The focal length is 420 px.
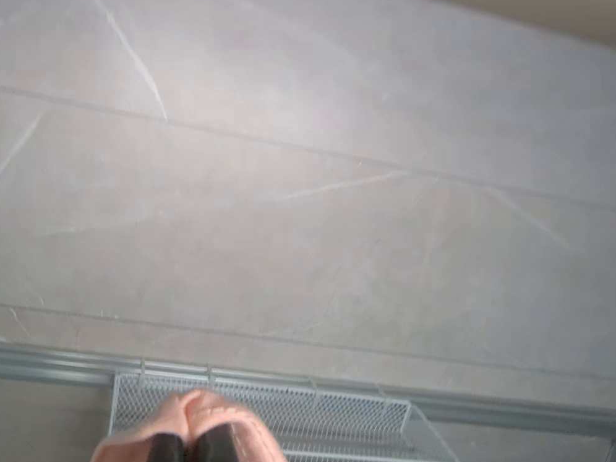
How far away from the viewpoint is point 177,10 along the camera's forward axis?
455mm

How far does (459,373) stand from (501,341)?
7.9cm

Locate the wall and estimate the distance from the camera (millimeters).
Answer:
(242, 141), 521 millimeters

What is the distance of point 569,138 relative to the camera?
706 mm

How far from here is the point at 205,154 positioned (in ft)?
1.659

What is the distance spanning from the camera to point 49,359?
1.587 ft

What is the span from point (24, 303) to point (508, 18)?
2.376 ft

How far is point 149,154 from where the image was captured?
480 millimetres

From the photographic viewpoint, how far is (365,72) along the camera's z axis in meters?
0.563

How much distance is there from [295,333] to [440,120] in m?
0.336

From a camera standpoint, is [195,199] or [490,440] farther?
[490,440]

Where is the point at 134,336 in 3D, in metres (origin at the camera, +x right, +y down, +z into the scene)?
(-0.233, 0.135, 0.528)

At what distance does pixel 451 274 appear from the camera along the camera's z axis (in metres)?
0.689

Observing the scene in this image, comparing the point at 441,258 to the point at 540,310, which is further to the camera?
the point at 540,310

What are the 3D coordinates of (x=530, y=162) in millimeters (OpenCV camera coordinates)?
(299, -93, 692)

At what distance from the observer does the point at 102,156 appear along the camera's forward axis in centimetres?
45.9

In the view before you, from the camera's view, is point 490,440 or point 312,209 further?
point 490,440

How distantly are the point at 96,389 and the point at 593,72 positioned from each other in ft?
2.627
